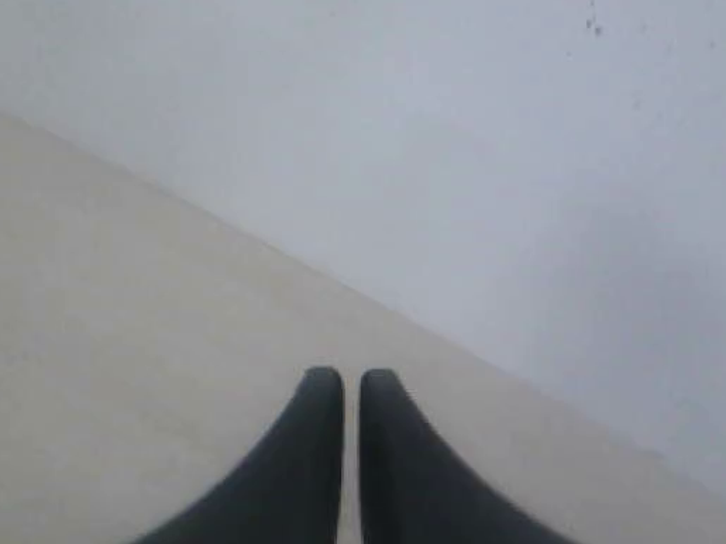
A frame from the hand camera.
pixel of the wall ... (472, 120)
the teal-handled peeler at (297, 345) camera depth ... Not found
